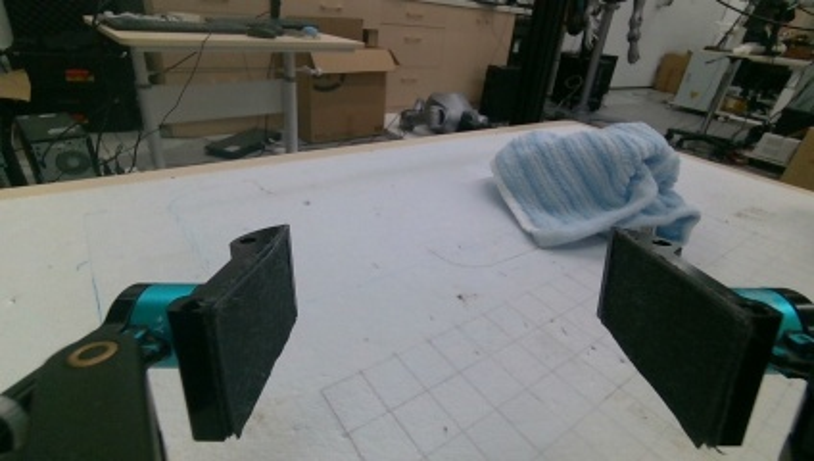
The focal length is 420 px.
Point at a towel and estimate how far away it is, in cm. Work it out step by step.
Location: (586, 181)
Endpoints: (498, 187), (675, 182)
Size in pixels = √((675 - 498)² + (187 - 182)²) = 177 px
Physical size ≈ 13.8 cm
Depth = focal length · physical size / size in pixels = 420 · 13.8 / 177 = 32.7 cm
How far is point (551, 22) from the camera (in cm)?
152.5
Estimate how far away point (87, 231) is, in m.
0.266
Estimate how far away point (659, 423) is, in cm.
17.6
